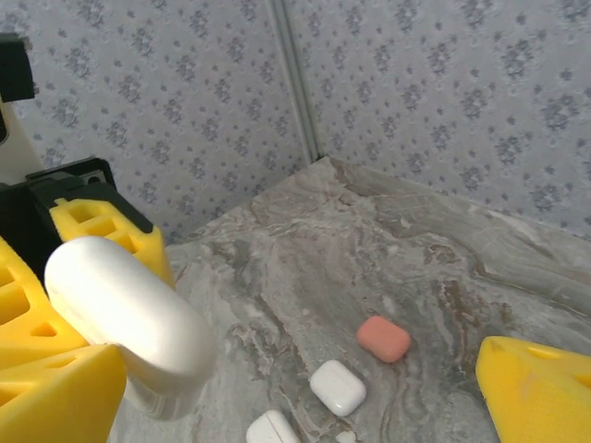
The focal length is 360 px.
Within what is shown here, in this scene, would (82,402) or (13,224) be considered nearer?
(82,402)

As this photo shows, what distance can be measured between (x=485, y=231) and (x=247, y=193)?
53.7 centimetres

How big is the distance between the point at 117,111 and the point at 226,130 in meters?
0.223

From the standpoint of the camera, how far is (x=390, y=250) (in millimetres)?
564

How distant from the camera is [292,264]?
0.595 meters

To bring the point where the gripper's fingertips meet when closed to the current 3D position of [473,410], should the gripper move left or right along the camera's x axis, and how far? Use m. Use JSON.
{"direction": "right", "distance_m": 0.171}

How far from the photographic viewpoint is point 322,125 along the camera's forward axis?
882 millimetres

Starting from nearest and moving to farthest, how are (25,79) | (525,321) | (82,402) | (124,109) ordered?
(82,402), (25,79), (525,321), (124,109)

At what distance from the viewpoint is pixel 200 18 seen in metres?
0.692

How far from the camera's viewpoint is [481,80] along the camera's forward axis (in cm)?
51.3

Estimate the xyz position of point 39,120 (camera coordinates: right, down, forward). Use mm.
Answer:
(-433, -169, 599)

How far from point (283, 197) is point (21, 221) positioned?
2.112 feet

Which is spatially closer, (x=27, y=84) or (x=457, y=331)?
(x=27, y=84)

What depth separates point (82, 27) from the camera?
0.591m

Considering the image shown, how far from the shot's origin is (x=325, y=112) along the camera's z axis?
0.844m

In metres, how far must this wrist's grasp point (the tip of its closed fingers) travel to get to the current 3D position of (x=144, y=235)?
0.075

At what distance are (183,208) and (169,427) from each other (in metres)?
0.483

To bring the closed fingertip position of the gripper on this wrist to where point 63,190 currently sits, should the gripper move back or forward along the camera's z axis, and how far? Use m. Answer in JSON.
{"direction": "forward", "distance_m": 0.051}

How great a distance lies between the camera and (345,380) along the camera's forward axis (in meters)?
0.385

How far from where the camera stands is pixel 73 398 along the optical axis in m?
0.074

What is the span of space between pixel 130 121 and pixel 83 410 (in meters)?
0.700

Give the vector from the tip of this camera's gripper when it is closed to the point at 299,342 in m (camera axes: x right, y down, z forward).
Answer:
(0.002, 0.122, 0.372)

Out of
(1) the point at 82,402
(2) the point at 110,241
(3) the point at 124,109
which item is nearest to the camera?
(1) the point at 82,402

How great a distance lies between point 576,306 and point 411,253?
0.208 meters

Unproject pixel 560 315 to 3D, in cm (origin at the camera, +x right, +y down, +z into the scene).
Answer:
(30.0, 10.7, 40.7)

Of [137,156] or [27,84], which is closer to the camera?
[27,84]

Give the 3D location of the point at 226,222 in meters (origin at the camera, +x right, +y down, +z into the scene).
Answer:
(-0.148, 0.004, 0.756)
